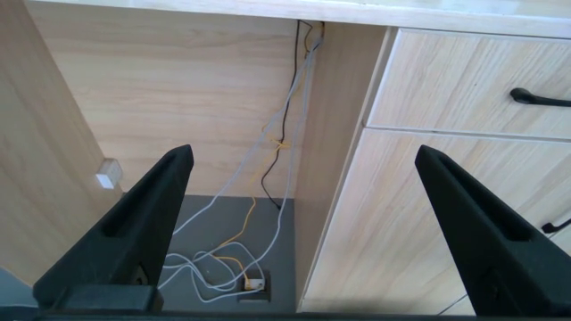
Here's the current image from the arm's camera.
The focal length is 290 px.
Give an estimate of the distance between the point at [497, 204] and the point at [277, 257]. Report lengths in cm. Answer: About 110.9cm apart.
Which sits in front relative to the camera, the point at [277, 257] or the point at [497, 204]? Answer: The point at [497, 204] is in front.
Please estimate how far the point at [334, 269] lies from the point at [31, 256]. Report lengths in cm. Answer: About 84.5cm apart.
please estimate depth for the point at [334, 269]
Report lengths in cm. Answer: 71.2cm or so.
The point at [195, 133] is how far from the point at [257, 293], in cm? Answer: Around 60.8cm, point to point.
